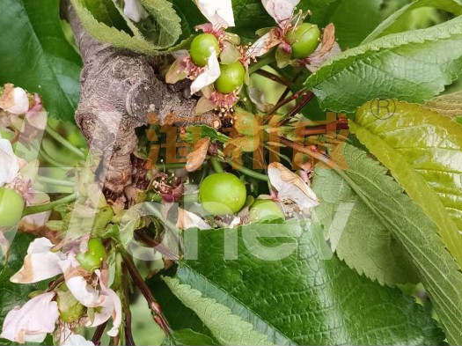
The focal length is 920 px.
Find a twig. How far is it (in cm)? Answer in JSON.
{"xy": [146, 293], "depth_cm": 21.5}
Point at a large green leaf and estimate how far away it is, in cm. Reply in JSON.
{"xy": [295, 289], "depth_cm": 20.2}
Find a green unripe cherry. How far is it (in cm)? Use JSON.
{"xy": [0, 207], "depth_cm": 20.1}
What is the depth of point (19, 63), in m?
0.249
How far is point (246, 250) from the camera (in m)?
0.202
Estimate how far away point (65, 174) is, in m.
0.225
